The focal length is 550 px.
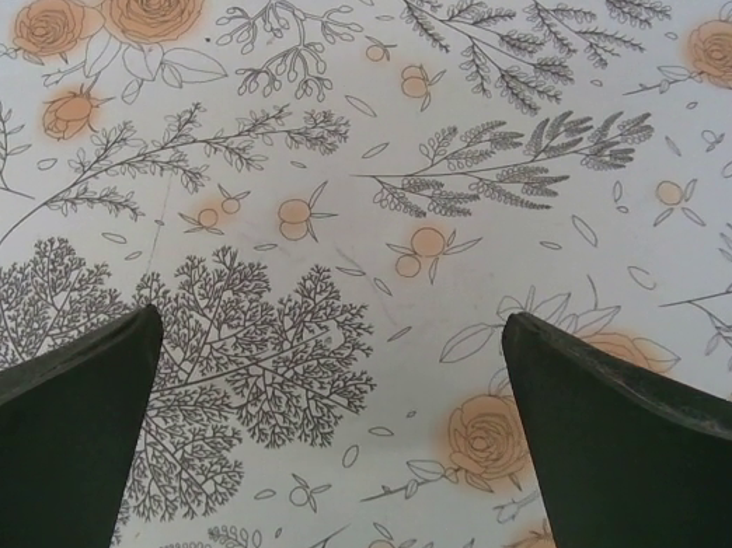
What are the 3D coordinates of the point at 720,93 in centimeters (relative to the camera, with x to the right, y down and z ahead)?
(13.4, -6.9, 21.2)

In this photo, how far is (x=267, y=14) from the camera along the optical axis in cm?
20.8

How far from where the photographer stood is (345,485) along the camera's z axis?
17.6 cm

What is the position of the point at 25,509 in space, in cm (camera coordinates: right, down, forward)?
(-5.4, 3.7, 8.5)

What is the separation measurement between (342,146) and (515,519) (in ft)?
0.448

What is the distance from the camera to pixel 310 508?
17.4cm

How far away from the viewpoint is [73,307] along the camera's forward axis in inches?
7.16

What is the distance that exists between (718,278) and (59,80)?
0.249 metres

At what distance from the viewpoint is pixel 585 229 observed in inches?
7.79

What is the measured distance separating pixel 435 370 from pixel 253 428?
0.062 meters

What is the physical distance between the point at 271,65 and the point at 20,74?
9.5 cm

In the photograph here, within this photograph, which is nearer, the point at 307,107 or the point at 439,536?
the point at 439,536

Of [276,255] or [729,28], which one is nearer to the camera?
[276,255]

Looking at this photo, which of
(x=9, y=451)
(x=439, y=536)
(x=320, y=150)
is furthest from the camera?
(x=320, y=150)

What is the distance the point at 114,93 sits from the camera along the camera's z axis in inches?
7.80

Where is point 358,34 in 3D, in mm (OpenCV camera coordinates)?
(-3, -92, 208)

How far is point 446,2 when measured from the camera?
0.213 m

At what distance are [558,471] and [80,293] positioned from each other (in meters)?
0.156

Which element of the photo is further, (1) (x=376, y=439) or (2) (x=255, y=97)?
(2) (x=255, y=97)

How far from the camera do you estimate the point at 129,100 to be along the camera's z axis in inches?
7.79

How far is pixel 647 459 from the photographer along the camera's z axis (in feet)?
0.276

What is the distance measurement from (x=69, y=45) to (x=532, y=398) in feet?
0.670

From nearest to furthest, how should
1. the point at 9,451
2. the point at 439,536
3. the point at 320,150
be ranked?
the point at 9,451 → the point at 439,536 → the point at 320,150
